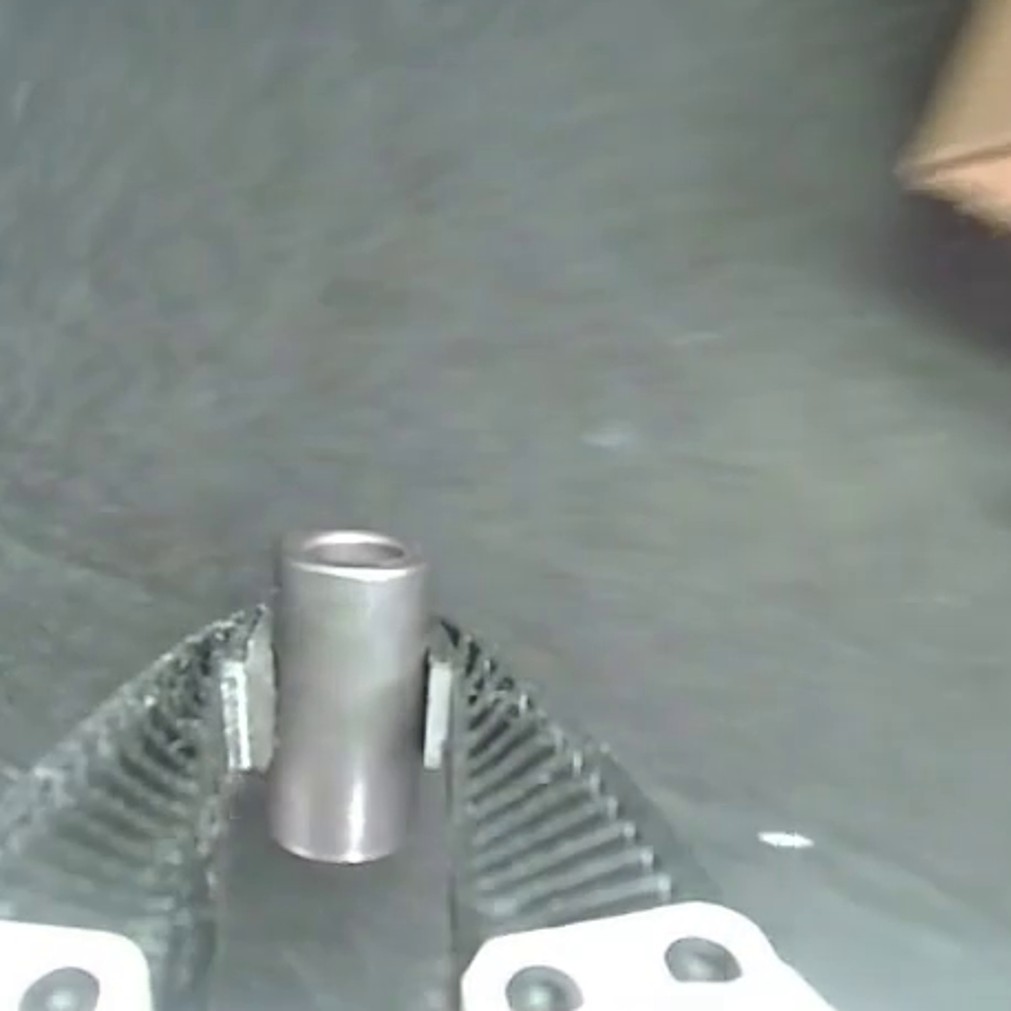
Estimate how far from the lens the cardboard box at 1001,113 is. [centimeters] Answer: Its depth is about 13.2 cm.
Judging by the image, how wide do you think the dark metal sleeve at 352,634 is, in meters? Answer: Maybe 0.017 m.
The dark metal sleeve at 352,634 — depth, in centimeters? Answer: About 11.7 cm.
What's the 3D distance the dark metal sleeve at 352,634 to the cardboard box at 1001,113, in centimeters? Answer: It's about 10.9 cm.
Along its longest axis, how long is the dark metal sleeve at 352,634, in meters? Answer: That's around 0.041 m.
